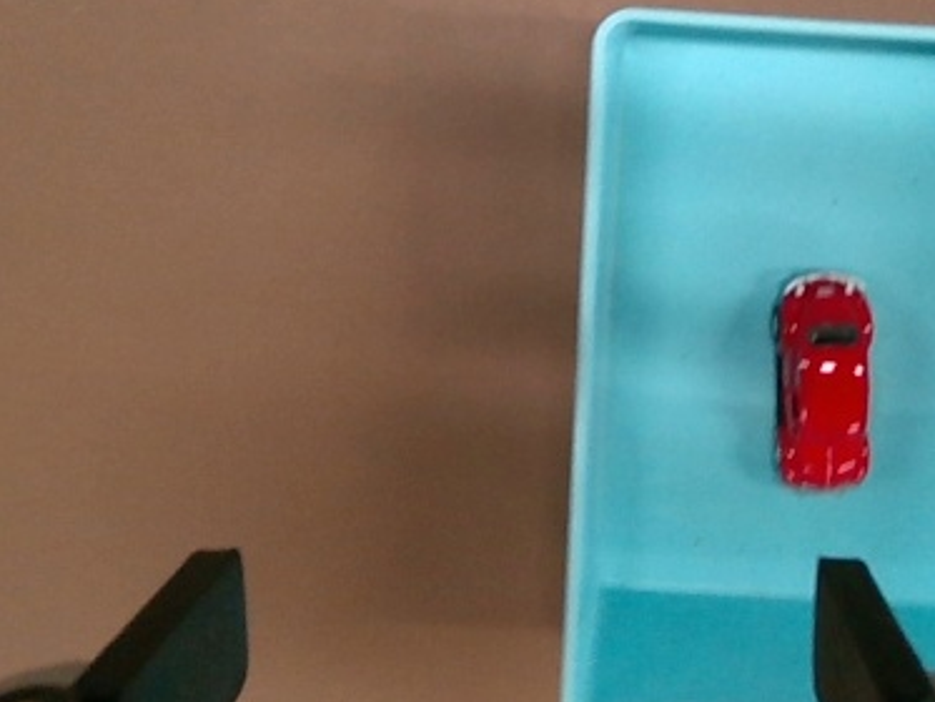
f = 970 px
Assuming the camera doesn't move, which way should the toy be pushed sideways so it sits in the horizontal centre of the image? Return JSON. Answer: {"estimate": "left"}
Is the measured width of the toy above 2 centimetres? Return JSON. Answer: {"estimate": true}
